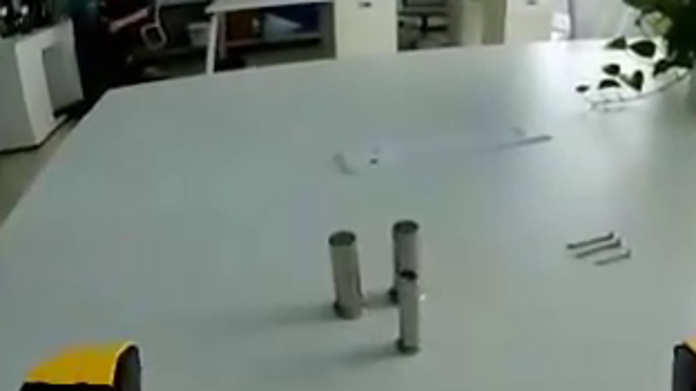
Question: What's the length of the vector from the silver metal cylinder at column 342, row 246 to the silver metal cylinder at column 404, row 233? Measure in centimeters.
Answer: 4.4

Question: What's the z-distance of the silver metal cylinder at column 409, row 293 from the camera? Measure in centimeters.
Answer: 30.5

